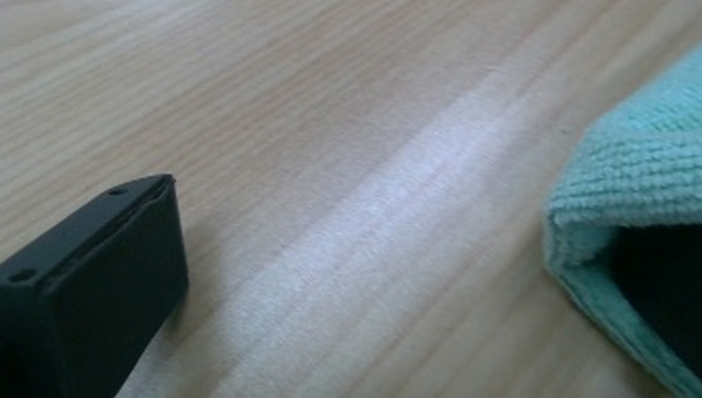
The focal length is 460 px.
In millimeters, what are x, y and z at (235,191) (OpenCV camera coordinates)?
(-26, -2, 106)

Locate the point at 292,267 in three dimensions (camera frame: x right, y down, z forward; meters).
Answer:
(-0.013, 0.015, 0.098)

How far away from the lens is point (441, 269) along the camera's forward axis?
0.10m

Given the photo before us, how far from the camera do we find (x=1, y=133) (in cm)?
11.2

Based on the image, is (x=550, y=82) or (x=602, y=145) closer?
(x=602, y=145)

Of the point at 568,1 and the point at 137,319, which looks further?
the point at 568,1

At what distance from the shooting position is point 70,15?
127 mm

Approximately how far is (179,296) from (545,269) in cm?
7.8

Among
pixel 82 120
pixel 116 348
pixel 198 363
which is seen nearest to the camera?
pixel 116 348

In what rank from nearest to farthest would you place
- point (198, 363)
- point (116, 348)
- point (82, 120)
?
1. point (116, 348)
2. point (198, 363)
3. point (82, 120)

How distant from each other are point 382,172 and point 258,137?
31mm

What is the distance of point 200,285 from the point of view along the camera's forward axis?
9.7 cm

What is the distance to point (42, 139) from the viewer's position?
0.366 feet

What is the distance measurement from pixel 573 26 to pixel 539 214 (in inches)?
2.38

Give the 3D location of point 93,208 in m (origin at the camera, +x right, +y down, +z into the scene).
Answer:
(-0.041, 0.002, 0.074)

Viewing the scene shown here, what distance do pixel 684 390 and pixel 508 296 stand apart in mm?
35

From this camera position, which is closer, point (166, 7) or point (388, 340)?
point (388, 340)

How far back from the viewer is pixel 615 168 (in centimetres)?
7.3

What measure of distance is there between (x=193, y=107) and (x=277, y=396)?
7.1 centimetres

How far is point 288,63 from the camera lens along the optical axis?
12.1 centimetres

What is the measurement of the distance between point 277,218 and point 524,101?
69 millimetres

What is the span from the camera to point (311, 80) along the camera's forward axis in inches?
4.65

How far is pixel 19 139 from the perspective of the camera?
0.366 ft
